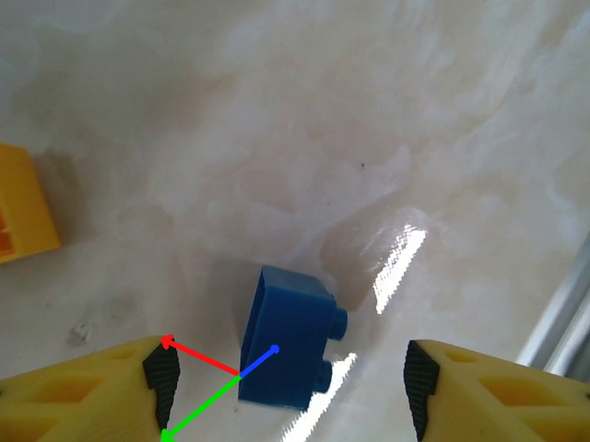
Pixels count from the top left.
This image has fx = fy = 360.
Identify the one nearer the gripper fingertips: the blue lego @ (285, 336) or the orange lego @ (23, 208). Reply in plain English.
The blue lego — that one's closer.
